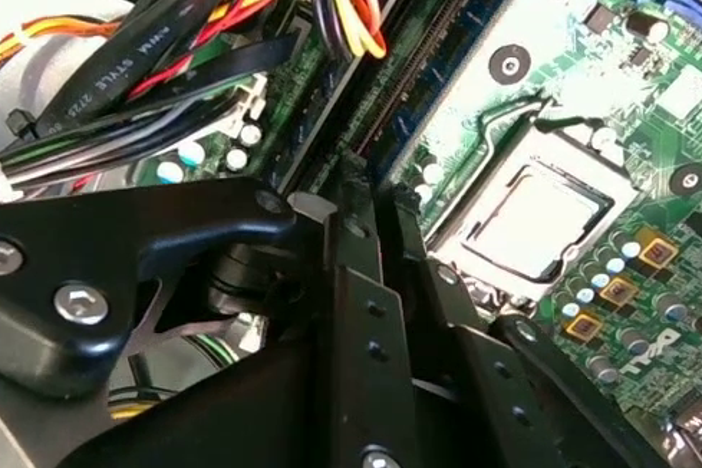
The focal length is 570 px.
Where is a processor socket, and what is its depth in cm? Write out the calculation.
Location: (547, 197)
Endpoints: (482, 281), (589, 148)
Span in pixels = √((589 - 482)² + (281 - 148)²) = 171 px
Physical span ≈ 5.5 cm
Depth = focal length · physical span / span in pixels = 570 · 5.5 / 171 = 18.3 cm
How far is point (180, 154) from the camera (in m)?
0.167
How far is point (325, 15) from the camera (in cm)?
9.4
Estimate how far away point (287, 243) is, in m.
0.112
